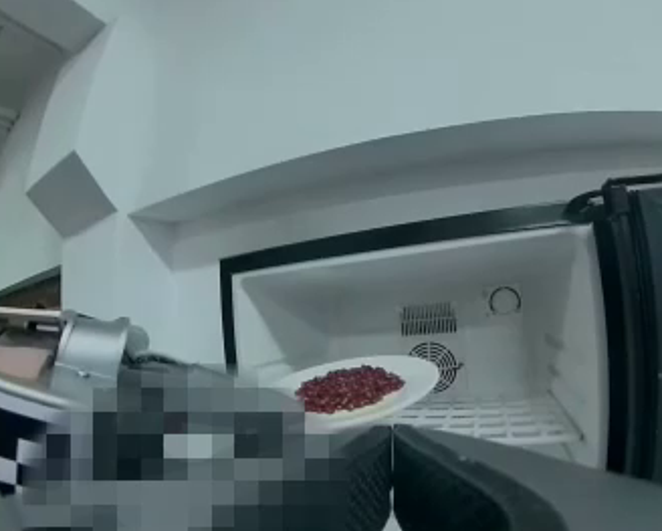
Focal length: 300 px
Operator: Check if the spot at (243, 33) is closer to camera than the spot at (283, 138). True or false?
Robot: false
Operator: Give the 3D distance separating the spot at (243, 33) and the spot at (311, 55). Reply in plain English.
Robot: My estimate is 264 mm.
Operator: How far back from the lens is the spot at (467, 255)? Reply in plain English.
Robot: Its depth is about 261 mm.
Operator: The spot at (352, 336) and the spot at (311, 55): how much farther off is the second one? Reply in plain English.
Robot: Approximately 114 mm.
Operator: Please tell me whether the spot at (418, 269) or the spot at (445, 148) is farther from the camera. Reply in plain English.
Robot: The spot at (445, 148) lies farther out.
